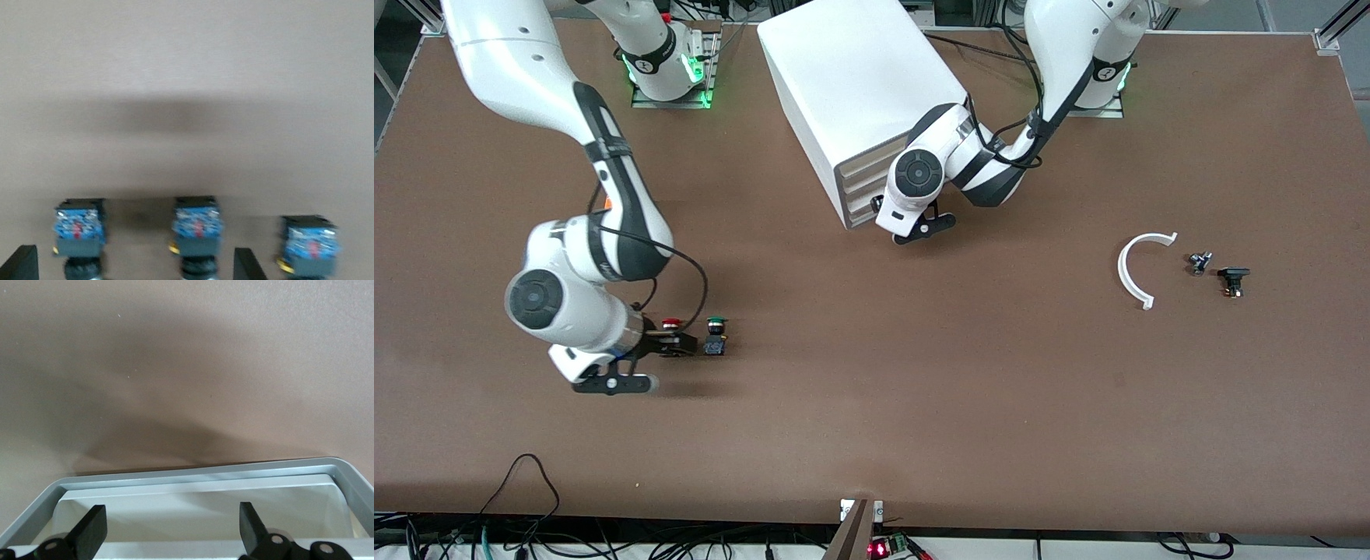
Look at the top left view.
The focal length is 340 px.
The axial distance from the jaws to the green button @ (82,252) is 9.0 centimeters.
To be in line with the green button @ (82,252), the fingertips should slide 4.9 centimeters left.
